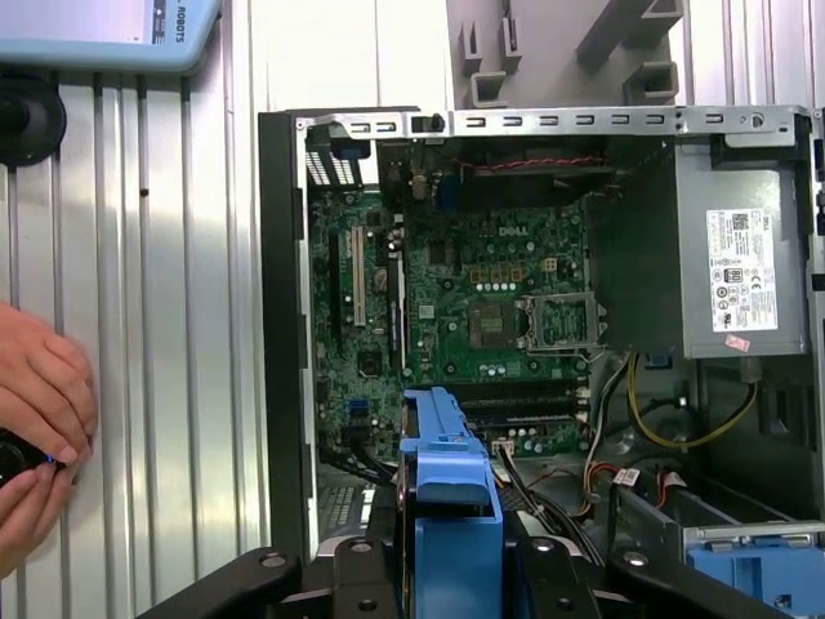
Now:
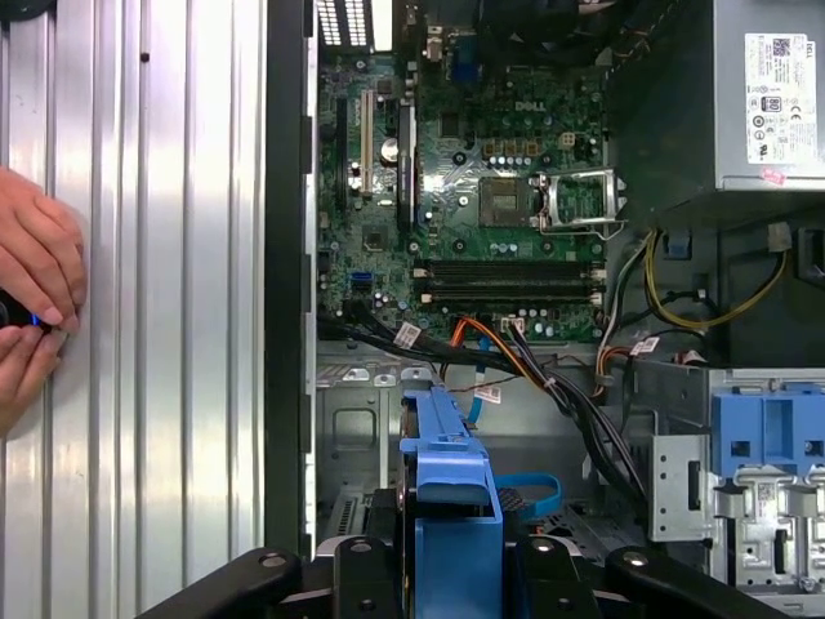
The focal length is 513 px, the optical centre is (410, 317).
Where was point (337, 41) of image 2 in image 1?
[326, 182]
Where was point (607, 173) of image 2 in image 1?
[589, 296]
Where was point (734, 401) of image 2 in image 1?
[706, 559]
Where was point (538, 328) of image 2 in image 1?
[527, 445]
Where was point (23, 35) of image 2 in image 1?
[29, 178]
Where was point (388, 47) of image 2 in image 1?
[375, 181]
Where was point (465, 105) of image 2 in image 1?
[451, 232]
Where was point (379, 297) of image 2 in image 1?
[376, 423]
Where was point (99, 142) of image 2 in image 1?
[104, 274]
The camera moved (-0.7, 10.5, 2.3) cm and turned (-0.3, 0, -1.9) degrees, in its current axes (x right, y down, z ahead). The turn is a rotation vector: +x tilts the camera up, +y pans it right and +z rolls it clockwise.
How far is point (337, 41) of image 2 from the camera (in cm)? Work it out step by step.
Same point in image 1: (326, 182)
Lens distortion: small
Without the rotation = (326, 182) rotated by (0.3, 0, 1.9) degrees = (330, 176)
Shift in y = 176 - 41 = 135 px
Pixels from centre = 176 - 317 = -141 px
Depth = (focal length * move down - pixels from centre * move ahead) / shift = (513 * 10.5 - (-141) * 2.3) / 135 = (5386.5 - (-324.3)) / 135 = 5710.8 / 135 = 42.3 cm
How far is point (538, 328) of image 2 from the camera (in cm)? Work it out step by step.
Same point in image 1: (527, 445)
Lens distortion: small
Without the rotation = (527, 445) rotated by (0.3, 0, 1.9) degrees = (523, 446)
Shift in y = 446 - 328 = 118 px
Pixels from centre = 446 - 317 = 129 px
Depth = (focal length * move down - pixels from centre * move ahead) / shift = (513 * 10.5 - 129 * 2.3) / 118 = (5386.5 - 296.7) / 118 = 5089.8 / 118 = 43.1 cm
